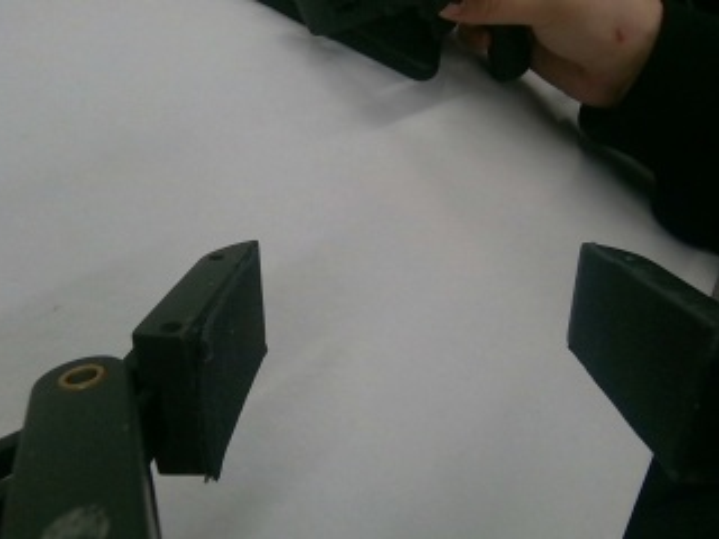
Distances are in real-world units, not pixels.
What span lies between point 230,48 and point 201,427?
0.207 meters

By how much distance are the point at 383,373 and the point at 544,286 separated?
0.103 m

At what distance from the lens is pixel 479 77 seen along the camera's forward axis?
305 millimetres

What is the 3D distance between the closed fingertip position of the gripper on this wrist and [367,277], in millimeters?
84

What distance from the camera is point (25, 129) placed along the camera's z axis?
17.0 centimetres

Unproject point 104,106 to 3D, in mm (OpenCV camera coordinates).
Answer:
(-97, -62, 187)

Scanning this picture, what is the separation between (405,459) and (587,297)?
0.294 ft

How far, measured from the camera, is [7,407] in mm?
129

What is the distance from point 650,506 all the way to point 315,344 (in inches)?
6.16

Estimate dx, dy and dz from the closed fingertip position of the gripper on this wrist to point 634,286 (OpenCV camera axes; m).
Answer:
(0.037, 0.001, -0.026)

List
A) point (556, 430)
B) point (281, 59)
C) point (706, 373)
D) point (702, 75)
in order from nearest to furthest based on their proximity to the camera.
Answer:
point (706, 373) < point (556, 430) < point (281, 59) < point (702, 75)

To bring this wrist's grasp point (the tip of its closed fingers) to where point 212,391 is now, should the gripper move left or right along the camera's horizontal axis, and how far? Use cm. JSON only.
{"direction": "left", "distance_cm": 3.4}

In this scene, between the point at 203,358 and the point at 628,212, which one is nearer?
the point at 203,358

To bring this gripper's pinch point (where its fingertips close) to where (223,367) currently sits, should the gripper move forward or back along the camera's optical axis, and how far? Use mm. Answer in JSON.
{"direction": "back", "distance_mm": 33}

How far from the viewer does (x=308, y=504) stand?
144 mm

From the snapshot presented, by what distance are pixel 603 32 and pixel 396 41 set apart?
0.367 feet

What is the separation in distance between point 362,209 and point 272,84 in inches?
2.98

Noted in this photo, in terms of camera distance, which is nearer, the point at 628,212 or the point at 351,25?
the point at 351,25

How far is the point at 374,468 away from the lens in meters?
0.157

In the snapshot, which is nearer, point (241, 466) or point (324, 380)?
point (241, 466)

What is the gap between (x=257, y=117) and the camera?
0.214 m

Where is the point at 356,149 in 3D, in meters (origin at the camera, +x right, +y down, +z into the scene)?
(-0.002, -0.056, 0.229)

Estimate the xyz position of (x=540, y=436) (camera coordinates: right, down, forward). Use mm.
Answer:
(70, 65, 188)

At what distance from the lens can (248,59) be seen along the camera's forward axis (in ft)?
0.757

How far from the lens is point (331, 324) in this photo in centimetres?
17.8

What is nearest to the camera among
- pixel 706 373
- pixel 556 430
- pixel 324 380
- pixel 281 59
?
pixel 706 373

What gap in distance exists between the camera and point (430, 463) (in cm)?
16.6
